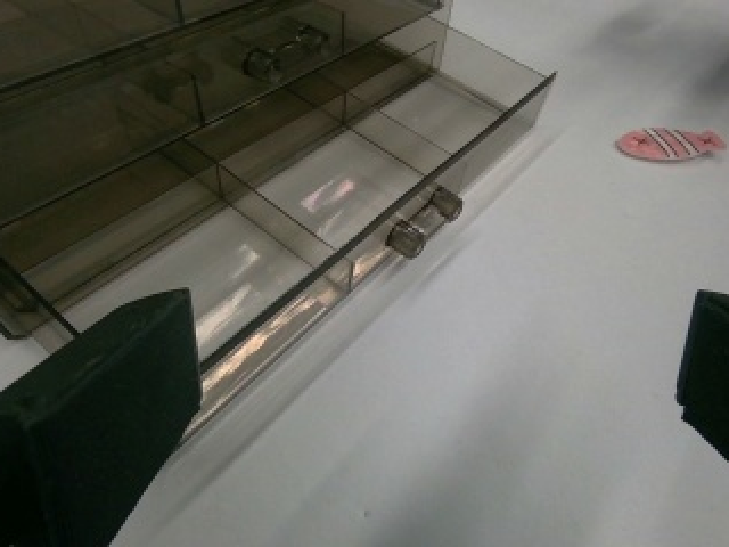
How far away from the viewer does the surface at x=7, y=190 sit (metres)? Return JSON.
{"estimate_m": 0.135}
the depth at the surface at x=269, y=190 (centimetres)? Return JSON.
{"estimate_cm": 20.7}
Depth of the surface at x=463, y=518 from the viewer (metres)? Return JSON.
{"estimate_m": 0.135}
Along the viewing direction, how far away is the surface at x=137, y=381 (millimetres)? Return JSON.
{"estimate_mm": 69}
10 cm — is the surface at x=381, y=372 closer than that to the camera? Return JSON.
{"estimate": false}
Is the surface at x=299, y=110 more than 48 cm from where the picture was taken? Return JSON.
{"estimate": false}
